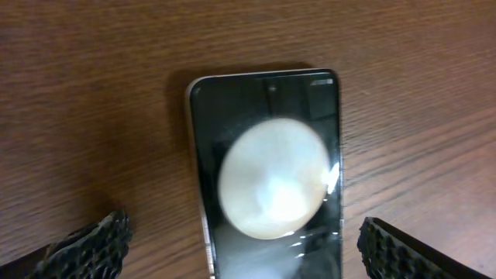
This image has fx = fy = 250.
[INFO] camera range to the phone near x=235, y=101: 4 inches
